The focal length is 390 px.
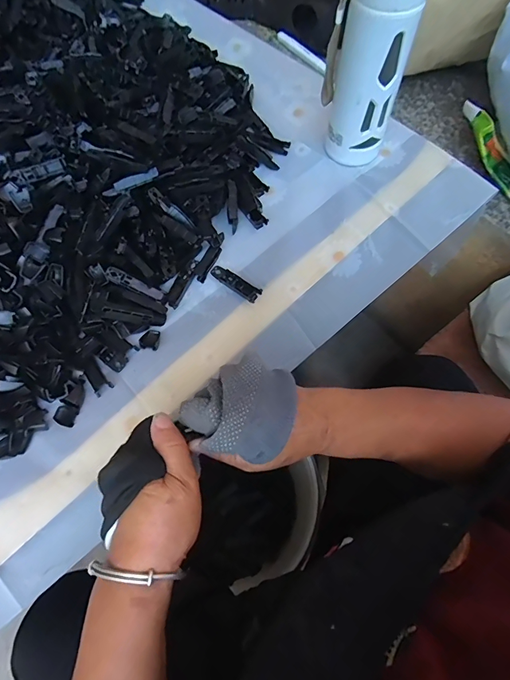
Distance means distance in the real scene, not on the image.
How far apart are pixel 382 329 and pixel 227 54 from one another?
648 mm

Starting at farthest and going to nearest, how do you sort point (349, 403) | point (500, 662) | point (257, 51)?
point (257, 51), point (349, 403), point (500, 662)

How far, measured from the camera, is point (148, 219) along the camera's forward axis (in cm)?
44.0

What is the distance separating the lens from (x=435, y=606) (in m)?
0.227

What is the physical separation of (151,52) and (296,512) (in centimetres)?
71.1

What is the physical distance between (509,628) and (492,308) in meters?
0.429

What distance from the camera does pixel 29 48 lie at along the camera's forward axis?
0.581 metres

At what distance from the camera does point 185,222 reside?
44.5cm

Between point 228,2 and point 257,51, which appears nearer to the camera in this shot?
point 257,51

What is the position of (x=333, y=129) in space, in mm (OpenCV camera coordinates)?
(97, -261, 484)

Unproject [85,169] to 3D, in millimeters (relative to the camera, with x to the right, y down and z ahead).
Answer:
(-176, -177, 405)

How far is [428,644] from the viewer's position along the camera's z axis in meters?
0.208

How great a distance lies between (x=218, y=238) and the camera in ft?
1.463

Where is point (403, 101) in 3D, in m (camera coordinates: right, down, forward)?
(0.267, -0.429, 0.704)

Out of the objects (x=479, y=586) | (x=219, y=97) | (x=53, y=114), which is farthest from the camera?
(x=219, y=97)

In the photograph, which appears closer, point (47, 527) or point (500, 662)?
point (500, 662)

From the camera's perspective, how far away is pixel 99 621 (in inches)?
9.71

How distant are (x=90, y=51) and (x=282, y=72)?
27.2 cm

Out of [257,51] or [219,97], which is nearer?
[219,97]

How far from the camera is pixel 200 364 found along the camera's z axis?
16.14 inches

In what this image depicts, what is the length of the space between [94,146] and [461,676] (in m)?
0.518

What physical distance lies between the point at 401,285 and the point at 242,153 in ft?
1.510

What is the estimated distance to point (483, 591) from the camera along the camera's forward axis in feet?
0.721
